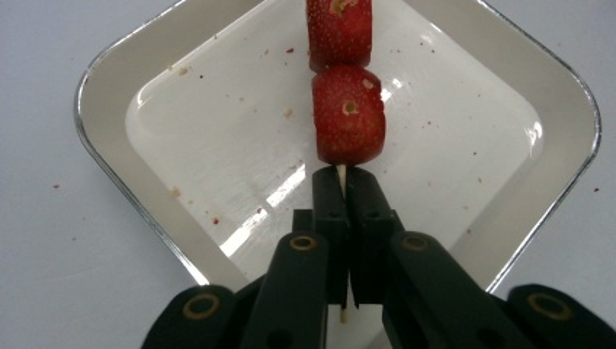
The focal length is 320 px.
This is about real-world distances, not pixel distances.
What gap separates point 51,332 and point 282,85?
119 mm

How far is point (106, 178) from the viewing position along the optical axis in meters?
0.119

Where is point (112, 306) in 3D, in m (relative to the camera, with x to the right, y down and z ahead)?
(-0.067, 0.045, 0.107)

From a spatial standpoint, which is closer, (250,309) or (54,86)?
(250,309)

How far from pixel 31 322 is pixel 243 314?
92 mm

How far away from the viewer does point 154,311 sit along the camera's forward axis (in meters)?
0.107

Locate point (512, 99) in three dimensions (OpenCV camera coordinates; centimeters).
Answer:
(8.8, -3.2, 13.5)

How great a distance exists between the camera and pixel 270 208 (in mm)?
116

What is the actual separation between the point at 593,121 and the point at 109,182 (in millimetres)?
182

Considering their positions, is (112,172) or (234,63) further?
(234,63)

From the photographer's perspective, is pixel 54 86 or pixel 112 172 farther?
pixel 54 86

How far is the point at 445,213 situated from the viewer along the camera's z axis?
0.391 ft

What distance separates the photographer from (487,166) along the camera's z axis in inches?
4.94

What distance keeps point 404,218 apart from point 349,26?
6.9 centimetres

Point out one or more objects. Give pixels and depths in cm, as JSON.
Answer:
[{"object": "skewer", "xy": [342, 109], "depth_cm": 8.6}, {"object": "white tray", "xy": [115, 167], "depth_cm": 10.3}]

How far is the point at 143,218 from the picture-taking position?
116 millimetres

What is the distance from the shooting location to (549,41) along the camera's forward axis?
0.150 metres

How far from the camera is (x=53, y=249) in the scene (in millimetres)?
111
